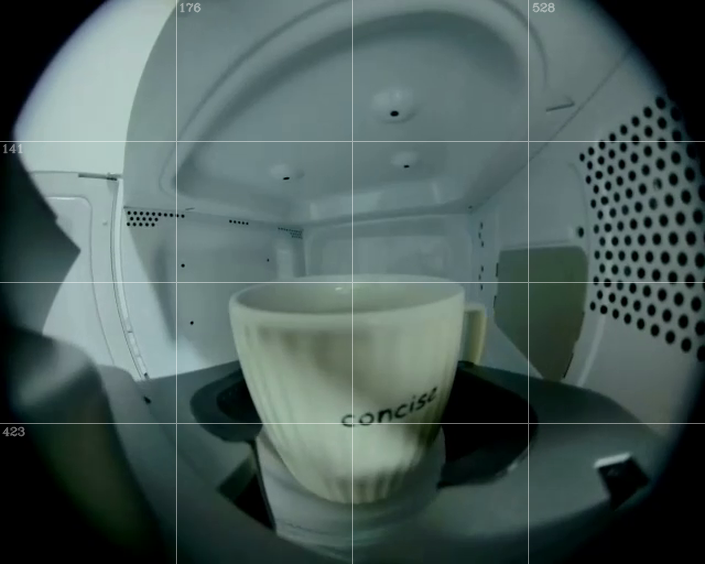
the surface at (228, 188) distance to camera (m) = 0.45
